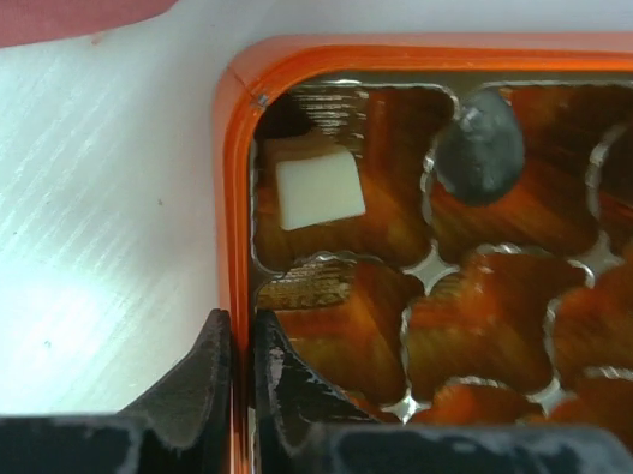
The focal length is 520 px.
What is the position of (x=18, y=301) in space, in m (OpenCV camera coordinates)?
(-0.088, 0.019, 0.143)

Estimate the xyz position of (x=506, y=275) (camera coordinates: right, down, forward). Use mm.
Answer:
(61, 13, 177)

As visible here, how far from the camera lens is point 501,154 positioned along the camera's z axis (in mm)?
152

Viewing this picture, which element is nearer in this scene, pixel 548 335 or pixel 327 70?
pixel 327 70

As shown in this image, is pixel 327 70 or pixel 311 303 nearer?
pixel 327 70

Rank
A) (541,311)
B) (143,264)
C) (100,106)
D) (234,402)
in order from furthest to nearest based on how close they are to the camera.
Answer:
(541,311) > (143,264) > (100,106) > (234,402)

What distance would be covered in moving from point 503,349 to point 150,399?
130 millimetres

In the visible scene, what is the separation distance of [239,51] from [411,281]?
87mm

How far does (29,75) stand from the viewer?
0.124m

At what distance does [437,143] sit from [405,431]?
125mm

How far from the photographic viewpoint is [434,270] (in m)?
0.171

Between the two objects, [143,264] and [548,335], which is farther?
[548,335]

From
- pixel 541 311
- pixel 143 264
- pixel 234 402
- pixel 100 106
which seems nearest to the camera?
pixel 234 402

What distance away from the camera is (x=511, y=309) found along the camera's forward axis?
0.179 metres

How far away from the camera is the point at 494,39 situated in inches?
6.62

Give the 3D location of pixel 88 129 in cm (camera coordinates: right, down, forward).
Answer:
(-6.2, -2.9, 13.5)

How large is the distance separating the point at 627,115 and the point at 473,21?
0.173ft

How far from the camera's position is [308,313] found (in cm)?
16.6

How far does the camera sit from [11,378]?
15.1 centimetres

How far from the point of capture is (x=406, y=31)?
0.537ft

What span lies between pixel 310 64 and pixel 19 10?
70 millimetres

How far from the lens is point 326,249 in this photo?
0.523 feet

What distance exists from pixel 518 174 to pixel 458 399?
0.072 meters
